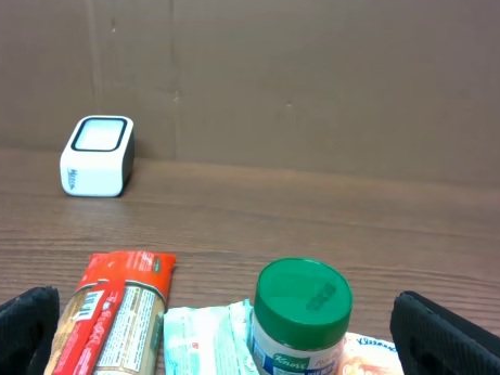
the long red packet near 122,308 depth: 28.0 centimeters
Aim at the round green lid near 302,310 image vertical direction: down
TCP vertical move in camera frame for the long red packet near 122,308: down
